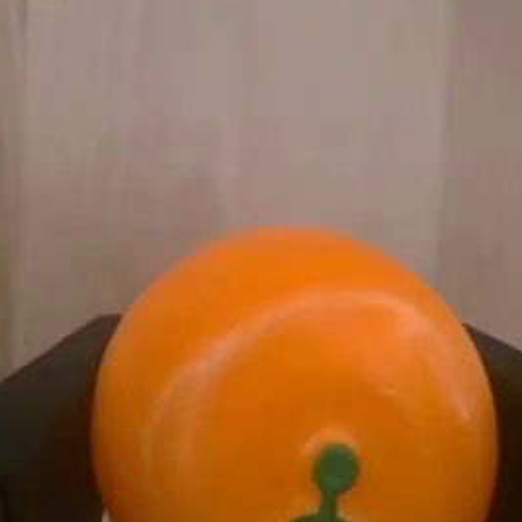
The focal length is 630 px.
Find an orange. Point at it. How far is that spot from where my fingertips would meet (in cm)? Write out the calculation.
Where the fingertips would meet: at (286, 349), depth ≈ 10.9 cm
Orange: at (290, 356), depth ≈ 6.7 cm
Ahead = object depth - fingertip depth = 6.7 - 10.9 = -4.2 cm
Right of the fingertips ≈ -0.4 cm
Down from the fingertips ≈ -0.6 cm
Total distance = √(ahead² + right² + down²) = √((-4.2)² + (-0.4)² + (-0.6)²) = 4.3 cm
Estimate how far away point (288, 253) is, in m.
0.076
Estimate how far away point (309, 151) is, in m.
0.137
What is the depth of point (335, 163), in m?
0.138
